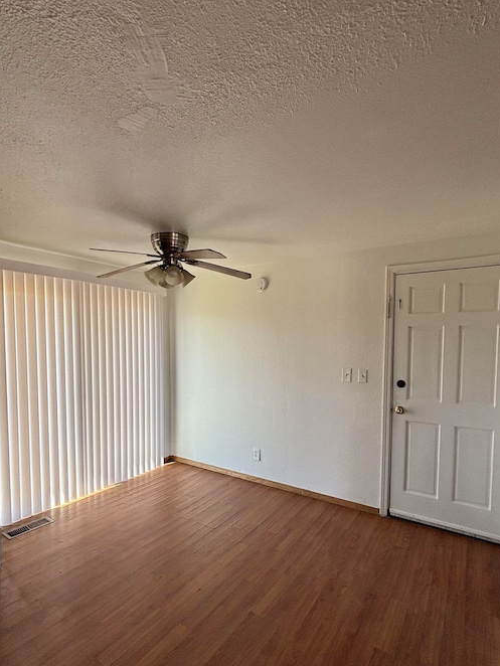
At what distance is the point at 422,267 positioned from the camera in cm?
291

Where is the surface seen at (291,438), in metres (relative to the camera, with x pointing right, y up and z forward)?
(0.41, -1.08, 3.49)

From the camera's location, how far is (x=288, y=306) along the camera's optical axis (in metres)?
3.54

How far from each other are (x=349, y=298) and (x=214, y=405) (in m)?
1.93

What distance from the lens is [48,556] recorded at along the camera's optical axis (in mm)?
2310

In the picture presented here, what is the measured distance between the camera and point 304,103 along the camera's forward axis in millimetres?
1272

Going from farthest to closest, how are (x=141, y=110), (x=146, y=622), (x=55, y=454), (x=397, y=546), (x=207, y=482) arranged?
(x=207, y=482)
(x=55, y=454)
(x=397, y=546)
(x=146, y=622)
(x=141, y=110)

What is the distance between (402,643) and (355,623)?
9.2 inches

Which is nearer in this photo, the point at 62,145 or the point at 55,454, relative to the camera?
the point at 62,145

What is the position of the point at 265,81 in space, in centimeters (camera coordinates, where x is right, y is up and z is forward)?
(4, 77, 117)

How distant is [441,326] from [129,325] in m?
3.04

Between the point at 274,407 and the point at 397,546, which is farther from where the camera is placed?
the point at 274,407

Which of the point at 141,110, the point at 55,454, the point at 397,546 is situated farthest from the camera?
the point at 55,454

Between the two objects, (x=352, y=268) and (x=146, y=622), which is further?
(x=352, y=268)

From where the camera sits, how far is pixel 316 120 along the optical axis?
1.37 metres

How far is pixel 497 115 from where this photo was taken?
1.34 metres

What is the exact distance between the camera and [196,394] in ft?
13.8

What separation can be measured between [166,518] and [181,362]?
75.0 inches

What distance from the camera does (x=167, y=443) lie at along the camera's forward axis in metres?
4.36

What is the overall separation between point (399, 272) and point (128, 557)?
3015mm

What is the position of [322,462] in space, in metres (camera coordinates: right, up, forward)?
(0.69, -1.26, 3.31)

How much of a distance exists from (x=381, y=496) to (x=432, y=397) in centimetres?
96

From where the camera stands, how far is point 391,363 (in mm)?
2999
